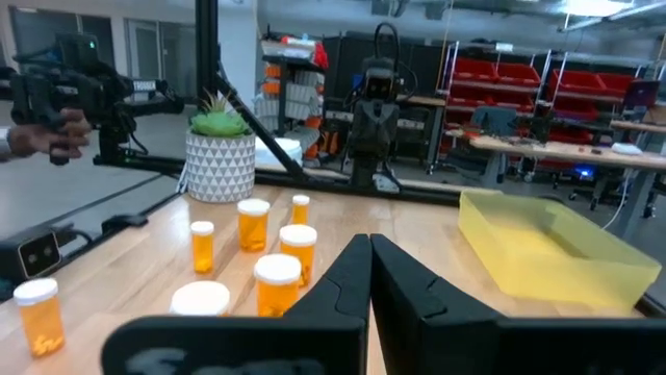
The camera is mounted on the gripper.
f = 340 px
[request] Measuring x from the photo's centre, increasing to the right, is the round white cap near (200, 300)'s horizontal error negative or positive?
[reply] Negative
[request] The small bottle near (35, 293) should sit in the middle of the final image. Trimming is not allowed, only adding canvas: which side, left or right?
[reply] Left
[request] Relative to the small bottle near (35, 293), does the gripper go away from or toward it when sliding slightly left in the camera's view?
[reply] Toward
